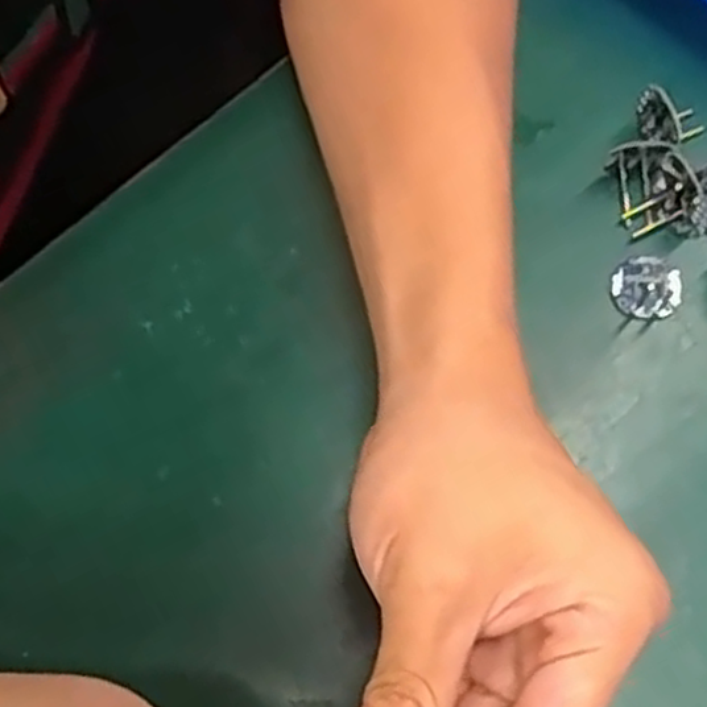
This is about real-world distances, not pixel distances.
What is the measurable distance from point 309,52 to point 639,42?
134 millimetres

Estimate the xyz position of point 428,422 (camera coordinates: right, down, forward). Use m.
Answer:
(0.019, 0.018, 0.233)

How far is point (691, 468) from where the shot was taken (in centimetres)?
32.1

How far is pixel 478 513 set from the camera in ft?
0.705

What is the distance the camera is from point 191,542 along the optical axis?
30.8 cm

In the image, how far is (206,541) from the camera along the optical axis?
0.308 m

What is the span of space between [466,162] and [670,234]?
0.104m

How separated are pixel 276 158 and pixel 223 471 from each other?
11.8cm

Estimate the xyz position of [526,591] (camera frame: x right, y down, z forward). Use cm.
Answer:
(4.0, 5.4, 20.8)

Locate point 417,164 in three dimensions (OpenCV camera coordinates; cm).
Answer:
(1.9, -5.2, 28.2)

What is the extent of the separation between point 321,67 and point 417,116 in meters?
0.047

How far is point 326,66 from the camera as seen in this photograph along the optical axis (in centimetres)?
31.6

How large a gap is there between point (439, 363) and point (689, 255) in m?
0.150

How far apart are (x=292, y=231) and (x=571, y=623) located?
194 mm

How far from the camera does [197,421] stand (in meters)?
0.323

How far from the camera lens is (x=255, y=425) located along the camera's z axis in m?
0.321

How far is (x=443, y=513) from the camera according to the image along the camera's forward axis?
21.6cm

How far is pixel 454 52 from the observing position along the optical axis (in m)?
0.298
